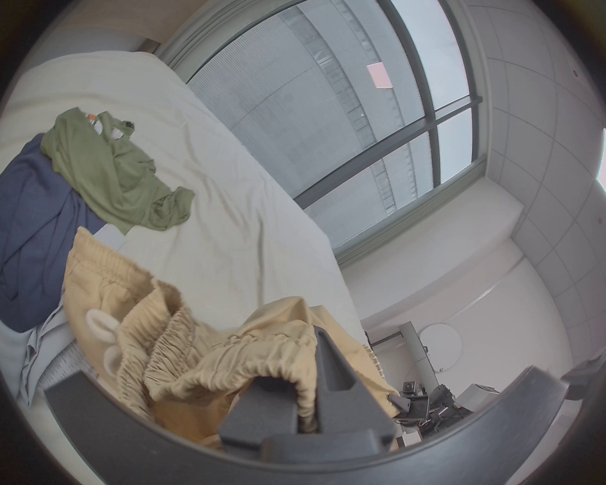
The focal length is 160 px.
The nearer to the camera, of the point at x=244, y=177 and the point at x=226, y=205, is the point at x=226, y=205.
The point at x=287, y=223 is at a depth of 0.8 m.
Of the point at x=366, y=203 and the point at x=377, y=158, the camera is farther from the point at x=366, y=203.
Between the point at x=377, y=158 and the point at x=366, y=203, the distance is 0.5 m.
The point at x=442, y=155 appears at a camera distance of 1.5 m.
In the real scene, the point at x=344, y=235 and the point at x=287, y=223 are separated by 1.3 m, point to point.
